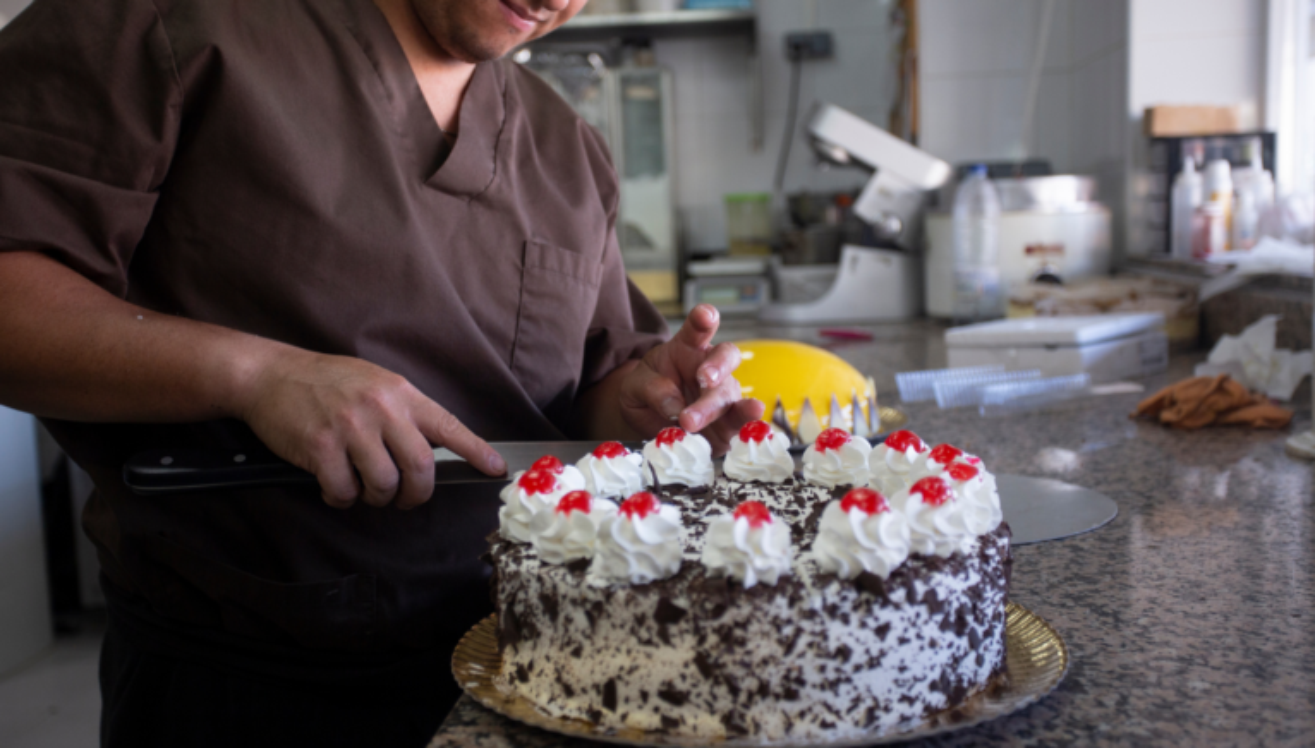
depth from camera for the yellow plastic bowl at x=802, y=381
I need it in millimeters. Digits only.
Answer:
1465
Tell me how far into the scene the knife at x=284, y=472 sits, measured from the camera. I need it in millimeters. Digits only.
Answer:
974
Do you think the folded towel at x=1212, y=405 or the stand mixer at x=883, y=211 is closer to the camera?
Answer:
folded towel
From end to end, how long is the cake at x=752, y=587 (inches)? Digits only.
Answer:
11.9
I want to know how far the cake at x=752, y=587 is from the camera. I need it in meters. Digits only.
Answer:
0.832
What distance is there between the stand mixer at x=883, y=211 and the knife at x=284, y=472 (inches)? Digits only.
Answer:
64.8
